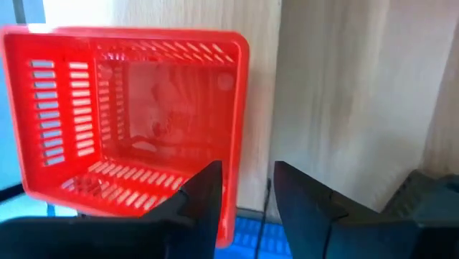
Input: Could you tell me how far to the left or right the red basket at pixel (132, 123) is from the fingers? Roughly is fine. Spell it out.
Output: Left ten centimetres
Input: Ignoring left-right and up-down, how far ahead of the fingers along the gripper's axis is the red basket at pixel (132, 123)? Roughly is fine. Spell it out.
Output: Ten centimetres
